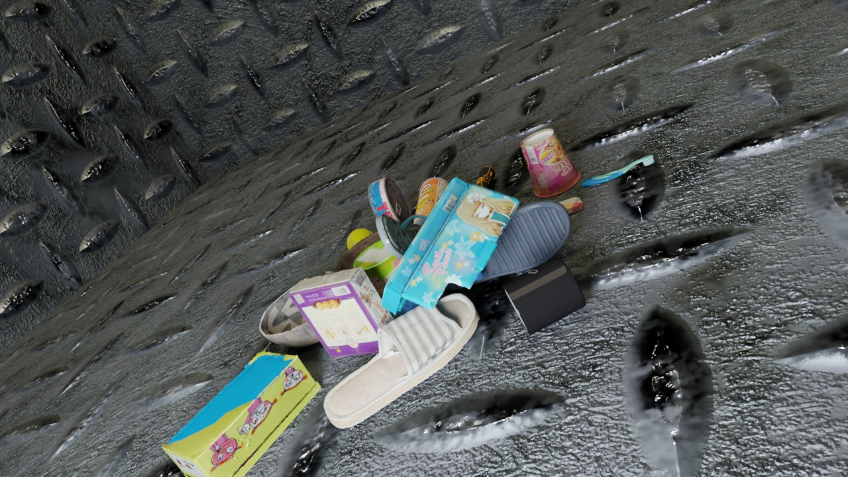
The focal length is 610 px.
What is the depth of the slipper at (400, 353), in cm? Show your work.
Opposite edges: (323, 407), (473, 305)
Real size across the view ≈ 26.9 cm
Size in the image = √((473 − 323)² + (407 − 305)²) = 181 px
Depth = focal length × real size ÷ size in the image = 610 × 26.9 ÷ 181 = 90.7 cm
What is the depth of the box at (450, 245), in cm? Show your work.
Opposite edges: (475, 184), (393, 314)
Real size across the view ≈ 23.5 cm
Size in the image = √((475 − 393)² + (314 − 184)²) = 154 px
Depth = focal length × real size ÷ size in the image = 610 × 23.5 ÷ 154 = 93.1 cm
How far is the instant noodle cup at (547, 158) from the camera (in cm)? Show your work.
Opposite edges: (532, 133), (562, 193)
Real size across the view ≈ 13.1 cm
Size in the image = √((562 − 532)² + (193 − 133)²) = 67 px
Depth = focal length × real size ÷ size in the image = 610 × 13.1 ÷ 67 = 119.3 cm
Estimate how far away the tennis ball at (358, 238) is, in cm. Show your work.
Opposite edges: (347, 248), (371, 231)
Real size across the view ≈ 6.7 cm
Size in the image = √((371 − 347)² + (248 − 231)²) = 29 px
Depth = focal length × real size ÷ size in the image = 610 × 6.7 ÷ 29 = 140.9 cm
